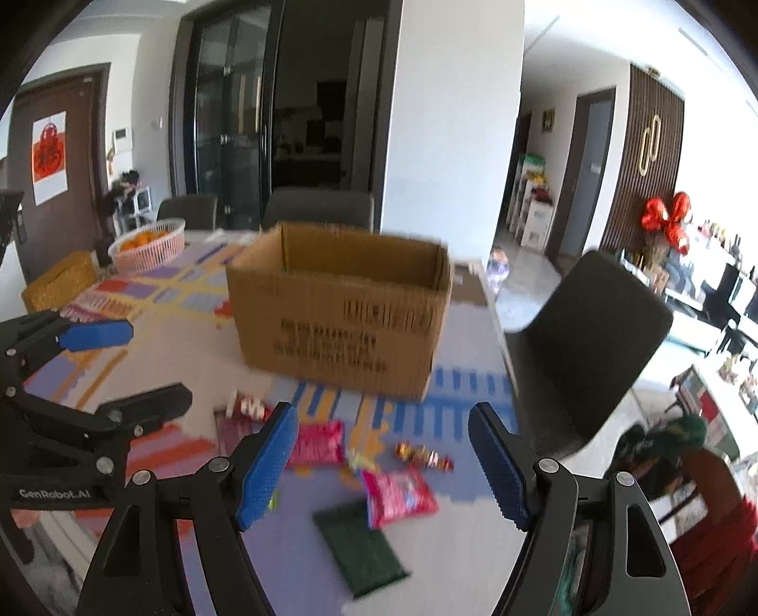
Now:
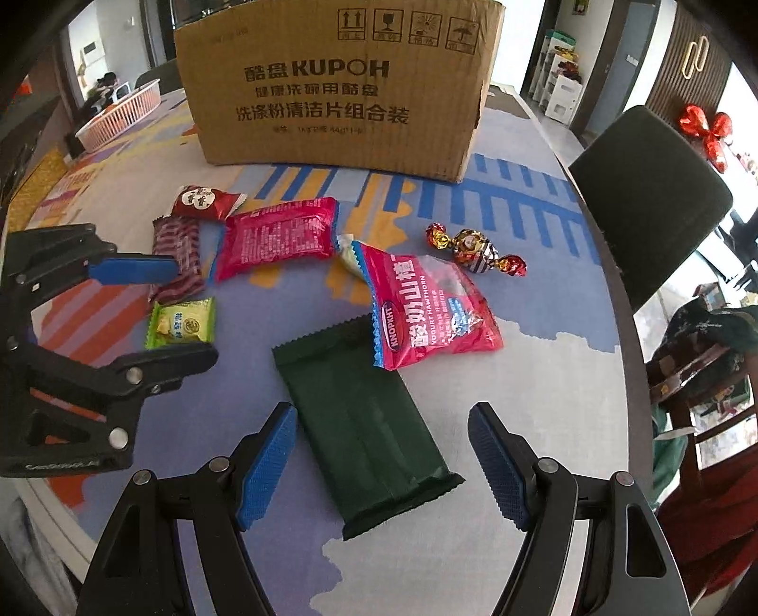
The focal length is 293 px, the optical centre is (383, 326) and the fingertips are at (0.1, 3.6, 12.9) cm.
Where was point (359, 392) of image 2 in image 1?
[361, 538]
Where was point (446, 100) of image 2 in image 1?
[411, 359]
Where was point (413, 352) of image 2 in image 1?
[386, 520]
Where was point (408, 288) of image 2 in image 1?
[383, 490]
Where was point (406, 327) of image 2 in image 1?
[383, 509]
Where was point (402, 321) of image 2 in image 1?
[381, 507]
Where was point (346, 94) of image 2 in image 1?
[349, 351]
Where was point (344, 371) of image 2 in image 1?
[352, 527]
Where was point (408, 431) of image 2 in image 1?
[386, 556]
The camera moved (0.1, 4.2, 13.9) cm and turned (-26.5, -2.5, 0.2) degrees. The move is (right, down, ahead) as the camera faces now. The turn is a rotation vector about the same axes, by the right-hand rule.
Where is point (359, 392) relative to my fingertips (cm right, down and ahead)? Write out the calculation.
Same point in image 1: (361, 538)
Lens distortion: too large to triangulate
Depth ≈ 12.1 cm
Right of the camera = (x - centre x) * depth / focal length = (359 - 383) * 12.1 / 293 = -1.0 cm
Down from the camera = (y - centre y) * depth / focal length = (392 - 326) * 12.1 / 293 = 2.7 cm
From the fingertips = (right, down, depth) - fingertips = (-1.0, 2.7, 12.1) - (0.1, 3.6, 12.9) = (-1.1, -0.9, -0.8) cm
If I closed now, would that point be between the fingertips? maybe
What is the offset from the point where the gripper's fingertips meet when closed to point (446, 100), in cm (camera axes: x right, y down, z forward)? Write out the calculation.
Same point in image 1: (411, 359)
Lens distortion: too large to triangulate
Depth ≈ 14.2 cm
Right of the camera ≈ 4.0 cm
Down from the camera ≈ -14.4 cm
From the fingertips = (right, down, depth) - fingertips = (4.0, -14.4, 14.2) - (0.1, 3.6, 12.9) = (3.9, -18.0, 1.3) cm
If I closed now, would that point be between the fingertips? no
